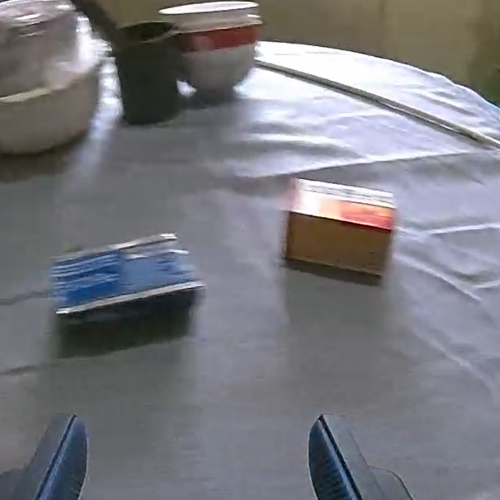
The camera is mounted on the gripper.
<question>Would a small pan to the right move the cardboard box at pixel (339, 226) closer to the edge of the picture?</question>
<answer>no</answer>
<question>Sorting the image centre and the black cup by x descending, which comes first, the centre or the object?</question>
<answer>the centre</answer>
